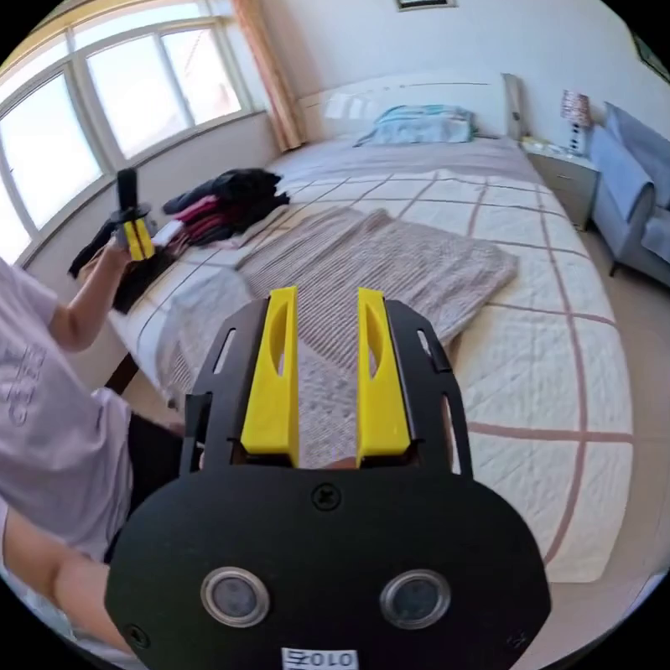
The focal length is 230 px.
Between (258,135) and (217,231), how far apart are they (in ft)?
5.683

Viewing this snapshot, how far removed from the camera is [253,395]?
0.071 m

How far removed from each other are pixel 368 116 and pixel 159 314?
7.289 feet

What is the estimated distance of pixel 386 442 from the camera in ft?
0.205

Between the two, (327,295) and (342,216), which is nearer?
(327,295)

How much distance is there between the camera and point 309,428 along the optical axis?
23.8 cm

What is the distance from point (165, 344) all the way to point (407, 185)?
32.68 inches

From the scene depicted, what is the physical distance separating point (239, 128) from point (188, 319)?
2024 millimetres

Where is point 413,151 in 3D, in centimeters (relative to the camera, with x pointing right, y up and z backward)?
(42.9, 97.3, -97.4)

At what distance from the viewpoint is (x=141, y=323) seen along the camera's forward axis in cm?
56.4

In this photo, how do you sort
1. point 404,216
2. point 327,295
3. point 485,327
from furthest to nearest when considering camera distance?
point 404,216 → point 327,295 → point 485,327

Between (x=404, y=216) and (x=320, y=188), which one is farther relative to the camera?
(x=320, y=188)

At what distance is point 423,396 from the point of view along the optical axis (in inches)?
2.85

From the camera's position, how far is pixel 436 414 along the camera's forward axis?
6.8 cm

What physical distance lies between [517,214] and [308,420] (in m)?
0.641

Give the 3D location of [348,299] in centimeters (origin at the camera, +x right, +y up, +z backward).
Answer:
(2.2, 5.7, -37.3)

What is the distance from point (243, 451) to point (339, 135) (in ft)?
8.339

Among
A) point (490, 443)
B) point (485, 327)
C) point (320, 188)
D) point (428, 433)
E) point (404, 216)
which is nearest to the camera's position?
point (428, 433)

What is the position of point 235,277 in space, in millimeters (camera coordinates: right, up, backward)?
(-206, 116, -446)

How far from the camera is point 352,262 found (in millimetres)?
437

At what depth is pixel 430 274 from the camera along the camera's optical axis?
374 millimetres

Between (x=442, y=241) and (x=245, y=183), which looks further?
(x=245, y=183)

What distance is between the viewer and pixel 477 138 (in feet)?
3.274
